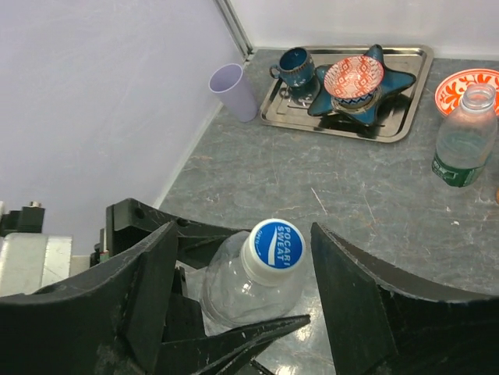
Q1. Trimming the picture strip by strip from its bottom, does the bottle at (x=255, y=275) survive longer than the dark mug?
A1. no

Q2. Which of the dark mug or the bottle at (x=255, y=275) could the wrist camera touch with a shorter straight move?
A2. the bottle

